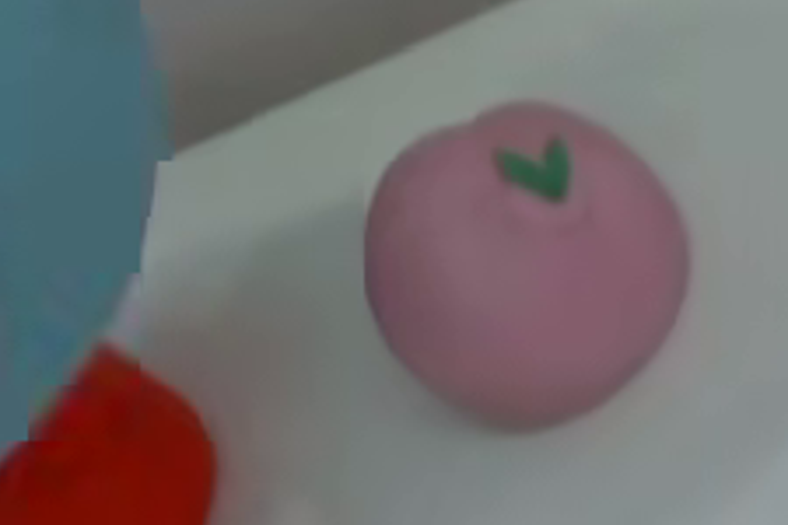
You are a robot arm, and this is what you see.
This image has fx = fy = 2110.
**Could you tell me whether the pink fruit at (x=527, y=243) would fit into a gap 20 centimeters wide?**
Yep

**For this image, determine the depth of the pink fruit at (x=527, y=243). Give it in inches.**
16.9

